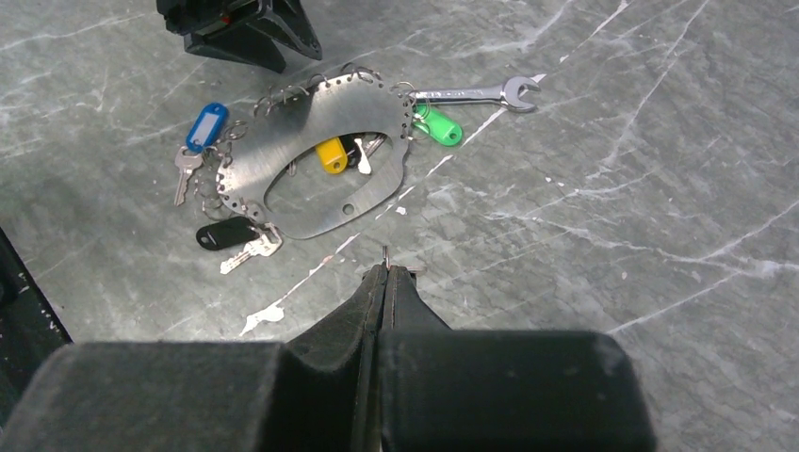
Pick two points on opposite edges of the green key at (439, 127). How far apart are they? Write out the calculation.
Actual size ≈ 4.9 cm
Edges: (413, 111), (461, 141)
Size in the image = sqrt((461 - 413)^2 + (141 - 111)^2) = 57 px
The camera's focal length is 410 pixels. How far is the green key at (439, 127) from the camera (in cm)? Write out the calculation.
Distance = focal length * actual size / size in the image = 410 * 4.9 / 57 = 35.2 cm
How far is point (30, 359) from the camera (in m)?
0.304
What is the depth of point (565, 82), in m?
0.355
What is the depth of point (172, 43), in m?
0.376
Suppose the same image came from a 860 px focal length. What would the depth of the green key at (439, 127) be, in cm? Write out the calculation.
Distance = focal length * actual size / size in the image = 860 * 4.9 / 57 = 73.9 cm
